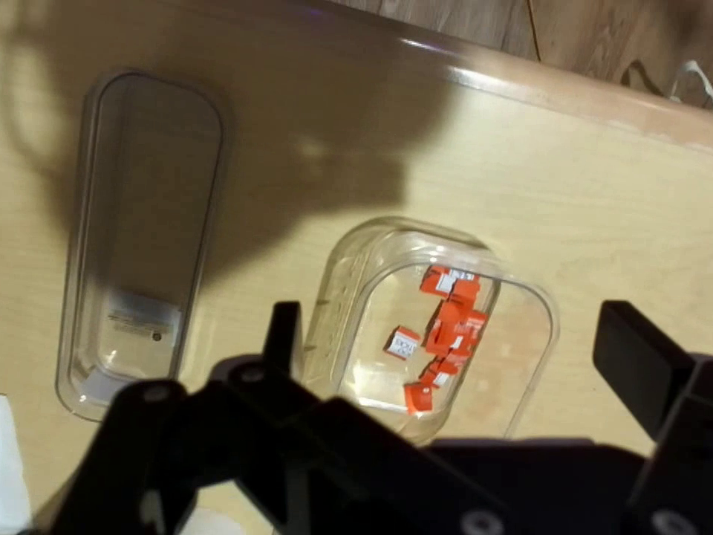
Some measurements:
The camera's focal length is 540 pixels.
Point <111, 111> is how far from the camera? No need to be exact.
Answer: 36 cm from the camera.
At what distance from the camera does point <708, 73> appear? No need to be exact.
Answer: I'd estimate 118 cm.
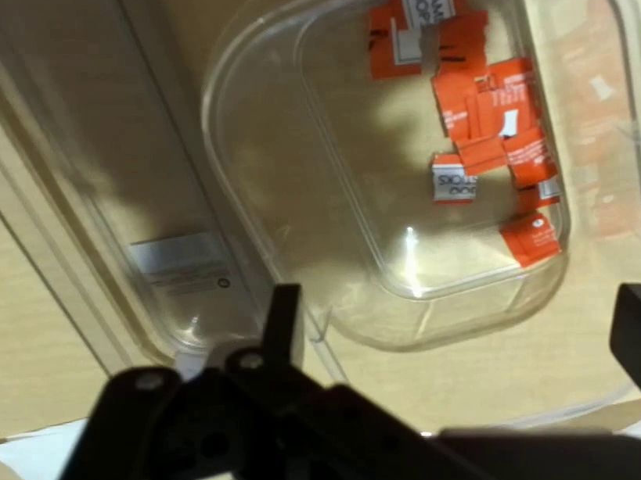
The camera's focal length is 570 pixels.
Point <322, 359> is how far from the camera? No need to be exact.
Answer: 34 cm from the camera.
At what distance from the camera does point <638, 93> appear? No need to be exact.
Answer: I'd estimate 24 cm.
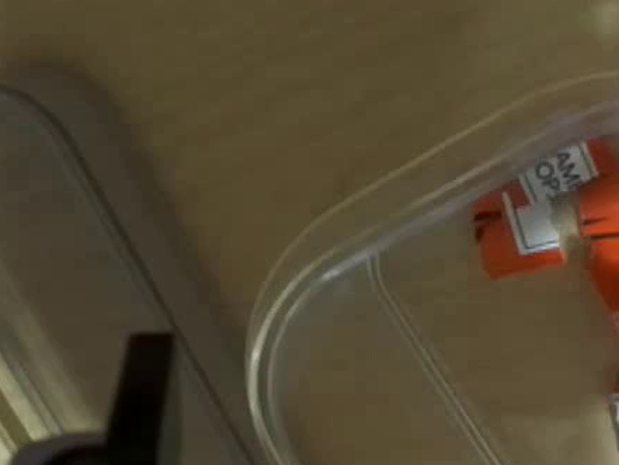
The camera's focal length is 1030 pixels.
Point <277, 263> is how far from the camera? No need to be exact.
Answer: 30 cm from the camera.
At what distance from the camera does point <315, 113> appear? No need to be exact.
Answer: I'd estimate 29 cm.
